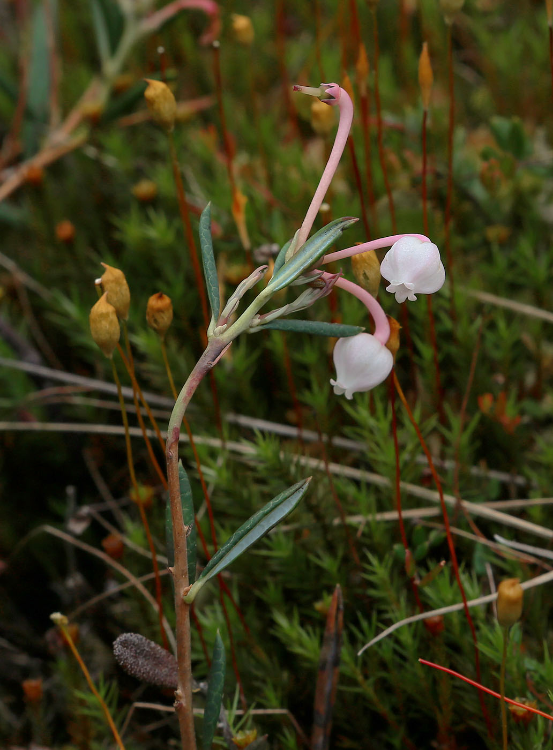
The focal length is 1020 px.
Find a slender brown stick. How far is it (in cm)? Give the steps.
Pixel: (451, 543)
Endpoints: (394, 372), (490, 735)
Size in pixels = √((490 - 394)² + (735 - 372)²) = 375 px
Real size ≈ 4.0 cm
Distance from the camera = focal length × real size / size in pixels = 1020 × 4.0 / 375 = 10.9 cm
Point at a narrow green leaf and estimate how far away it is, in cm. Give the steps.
Pixel: (187, 520)
Endpoints: (180, 460), (193, 580)
Size in pixels = √((193 - 180)² + (580 - 460)²) = 121 px
Real size ≈ 1.1 cm
Distance from the camera = focal length × real size / size in pixels = 1020 × 1.1 / 121 = 9.3 cm
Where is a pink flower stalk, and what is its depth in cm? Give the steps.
Pixel: (335, 151)
Endpoints: (299, 247), (337, 83)
Size in pixels = √((337 - 299)² + (247 - 83)²) = 168 px
Real size ≈ 1.5 cm
Distance from the camera = focal length × real size / size in pixels = 1020 × 1.5 / 168 = 9.1 cm
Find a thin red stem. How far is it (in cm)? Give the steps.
Pixel: (380, 129)
Endpoints: (372, 12), (395, 232)
Size in pixels = √((395 - 372)² + (232 - 12)²) = 221 px
Real size ≈ 2.8 cm
Distance from the camera = focal length × real size / size in pixels = 1020 × 2.8 / 221 = 12.9 cm
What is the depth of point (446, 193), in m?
0.166
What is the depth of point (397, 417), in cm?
13.4
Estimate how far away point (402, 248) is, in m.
0.089
